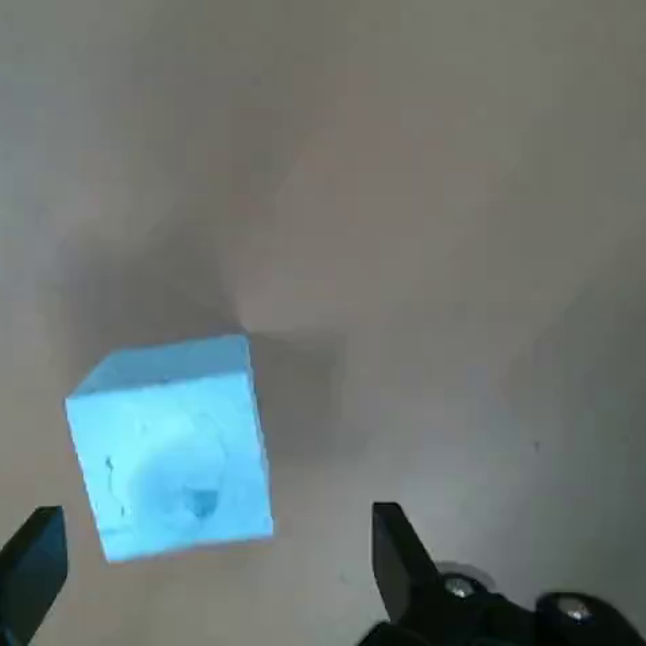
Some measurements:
1. left or right for the blue block
Tell me briefly.
Left, as far as I can tell.
2. How far must you still advance to be level with the blue block? Tell me briefly.
Roughly 1.4 centimetres ahead of the tips.
3. In the wrist-mounted camera's frame, is an up or a down shift needed to point at the blue block? Tell me briefly.
Nudge it up.
